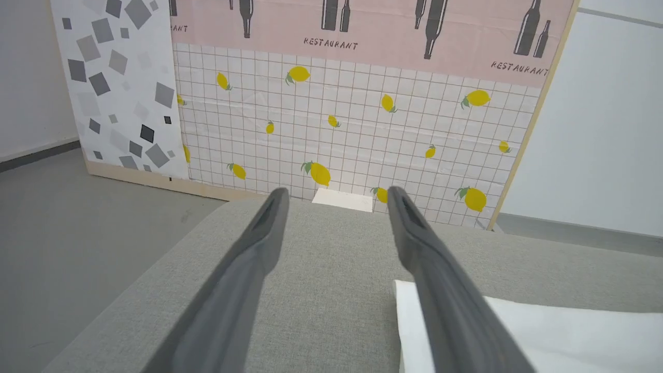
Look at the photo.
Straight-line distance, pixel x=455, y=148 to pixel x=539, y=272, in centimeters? About 60.0 centimeters
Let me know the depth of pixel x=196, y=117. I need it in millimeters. About 1000 millimeters
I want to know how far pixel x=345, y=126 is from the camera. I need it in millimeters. About 924 millimeters
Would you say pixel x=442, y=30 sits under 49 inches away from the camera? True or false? True
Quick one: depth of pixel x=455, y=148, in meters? About 0.888 meters
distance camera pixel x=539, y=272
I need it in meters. About 0.354 meters
